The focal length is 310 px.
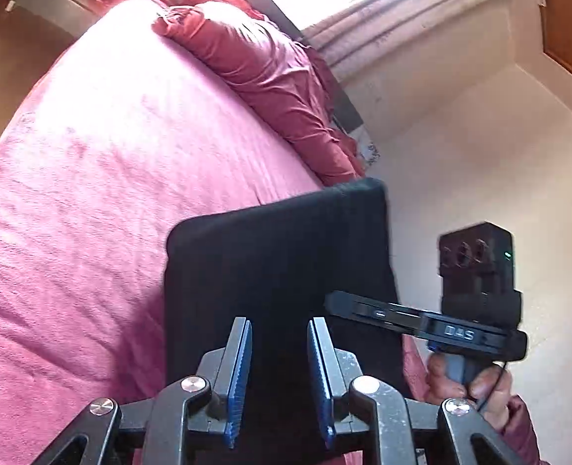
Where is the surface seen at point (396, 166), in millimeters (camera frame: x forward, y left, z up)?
(2726, -1045, 622)

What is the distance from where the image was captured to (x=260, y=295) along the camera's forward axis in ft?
0.700

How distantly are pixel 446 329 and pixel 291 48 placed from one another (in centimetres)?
144.3

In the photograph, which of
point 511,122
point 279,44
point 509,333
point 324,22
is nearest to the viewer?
point 509,333

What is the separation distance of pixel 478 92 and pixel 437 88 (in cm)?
53.1

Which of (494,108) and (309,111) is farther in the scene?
(494,108)

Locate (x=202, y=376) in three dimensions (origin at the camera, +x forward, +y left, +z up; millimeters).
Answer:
(78, 24, -41)

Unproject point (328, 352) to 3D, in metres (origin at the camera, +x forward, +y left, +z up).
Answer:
(0.095, -0.014, -0.039)

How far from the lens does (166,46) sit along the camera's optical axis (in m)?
0.772

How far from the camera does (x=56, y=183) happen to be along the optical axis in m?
0.267

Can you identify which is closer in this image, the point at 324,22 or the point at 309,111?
the point at 309,111

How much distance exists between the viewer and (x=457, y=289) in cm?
23.2

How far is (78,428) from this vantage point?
50mm

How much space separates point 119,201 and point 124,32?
0.587 metres

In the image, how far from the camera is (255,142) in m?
0.950

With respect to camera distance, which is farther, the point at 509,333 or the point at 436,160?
the point at 436,160

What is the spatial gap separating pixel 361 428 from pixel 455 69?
3.152m

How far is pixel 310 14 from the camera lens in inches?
64.12

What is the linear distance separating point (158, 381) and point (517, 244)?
8.263 ft

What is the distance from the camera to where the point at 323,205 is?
220 millimetres

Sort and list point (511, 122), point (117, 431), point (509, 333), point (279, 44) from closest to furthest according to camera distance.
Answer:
point (117, 431), point (509, 333), point (279, 44), point (511, 122)

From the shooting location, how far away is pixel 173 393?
0.226 ft

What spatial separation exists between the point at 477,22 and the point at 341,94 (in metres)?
1.571
